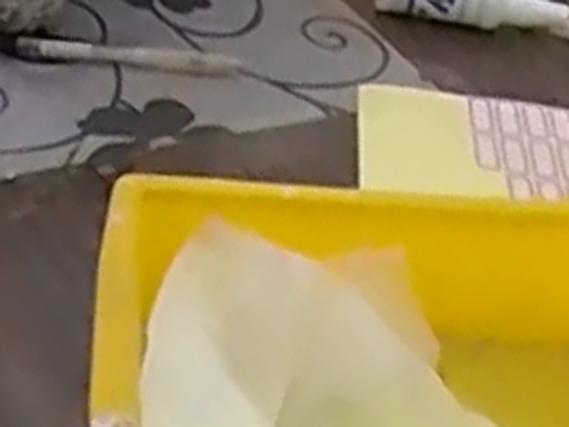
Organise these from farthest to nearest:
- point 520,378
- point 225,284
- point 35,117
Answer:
point 35,117, point 520,378, point 225,284

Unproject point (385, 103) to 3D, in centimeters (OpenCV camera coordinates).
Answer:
(5.7, -6.3, 69.6)

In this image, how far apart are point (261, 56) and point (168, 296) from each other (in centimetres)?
28.8

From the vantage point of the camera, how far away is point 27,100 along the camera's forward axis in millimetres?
647

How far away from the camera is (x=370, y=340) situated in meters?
0.481

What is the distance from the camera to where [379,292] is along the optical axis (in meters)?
0.492

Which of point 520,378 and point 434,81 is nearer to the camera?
point 520,378

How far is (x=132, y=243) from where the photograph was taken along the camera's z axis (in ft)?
1.530

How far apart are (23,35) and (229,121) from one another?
14.0 cm

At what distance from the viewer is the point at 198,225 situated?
1.575ft

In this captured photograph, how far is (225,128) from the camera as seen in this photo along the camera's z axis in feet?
2.141

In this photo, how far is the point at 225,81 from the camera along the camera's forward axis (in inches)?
26.84

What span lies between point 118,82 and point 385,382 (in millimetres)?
265

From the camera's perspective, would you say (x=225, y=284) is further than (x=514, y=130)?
No

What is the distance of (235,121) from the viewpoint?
65.7cm

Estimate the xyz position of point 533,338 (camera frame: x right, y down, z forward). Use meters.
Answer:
(0.105, 0.053, 0.531)

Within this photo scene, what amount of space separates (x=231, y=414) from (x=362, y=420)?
5.2 centimetres

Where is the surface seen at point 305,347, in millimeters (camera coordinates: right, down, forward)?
(8, 52, 474)

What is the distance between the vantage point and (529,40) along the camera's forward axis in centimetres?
78.5

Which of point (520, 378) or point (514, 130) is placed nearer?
point (520, 378)

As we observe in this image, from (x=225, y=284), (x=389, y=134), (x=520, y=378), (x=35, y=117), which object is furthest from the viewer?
(x=389, y=134)

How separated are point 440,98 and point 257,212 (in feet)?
0.795

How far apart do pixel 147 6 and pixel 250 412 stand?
1.147 feet
